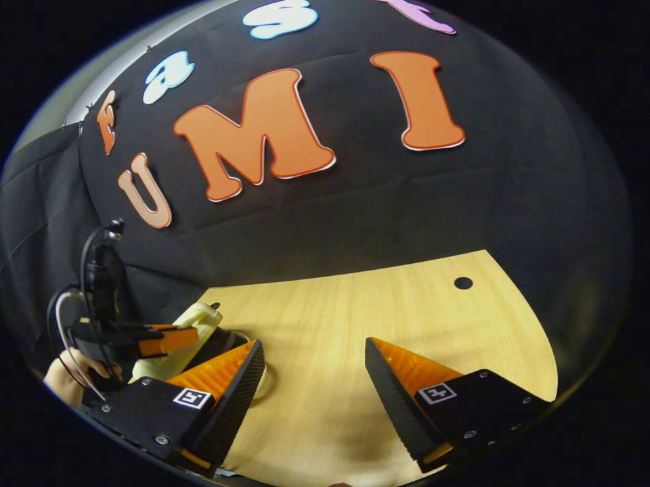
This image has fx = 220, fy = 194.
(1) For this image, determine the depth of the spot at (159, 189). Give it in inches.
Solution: 20.6 inches
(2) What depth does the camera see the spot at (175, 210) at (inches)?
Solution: 22.4 inches
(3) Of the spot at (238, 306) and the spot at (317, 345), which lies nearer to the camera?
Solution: the spot at (317, 345)
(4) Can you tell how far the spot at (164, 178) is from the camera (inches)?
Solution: 19.7 inches
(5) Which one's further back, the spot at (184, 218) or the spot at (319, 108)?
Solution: the spot at (184, 218)
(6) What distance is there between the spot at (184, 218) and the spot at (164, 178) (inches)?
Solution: 6.6 inches
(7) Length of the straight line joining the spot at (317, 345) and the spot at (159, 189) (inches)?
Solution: 27.4 inches
